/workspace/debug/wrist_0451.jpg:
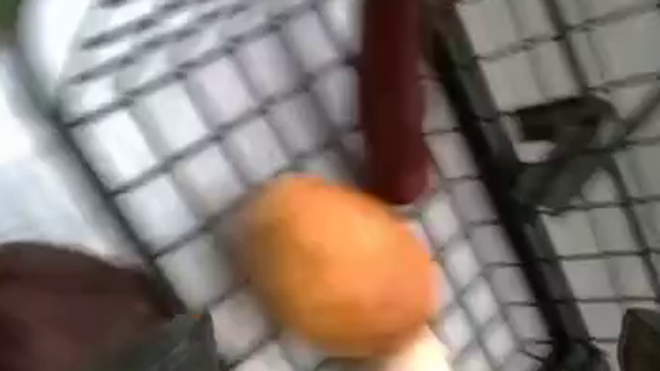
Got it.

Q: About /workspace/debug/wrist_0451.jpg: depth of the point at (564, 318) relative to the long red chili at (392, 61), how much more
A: 9.1 cm
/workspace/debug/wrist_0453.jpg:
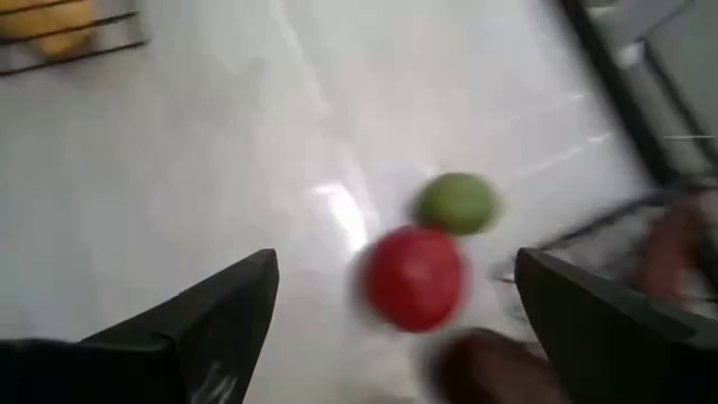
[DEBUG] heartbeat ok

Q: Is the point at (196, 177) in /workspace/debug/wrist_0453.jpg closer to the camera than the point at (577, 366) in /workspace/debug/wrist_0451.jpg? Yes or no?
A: yes
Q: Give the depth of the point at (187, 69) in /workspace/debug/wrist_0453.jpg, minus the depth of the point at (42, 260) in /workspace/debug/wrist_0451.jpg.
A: 9.2 cm
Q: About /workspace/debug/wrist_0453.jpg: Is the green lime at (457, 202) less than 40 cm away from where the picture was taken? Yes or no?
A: yes
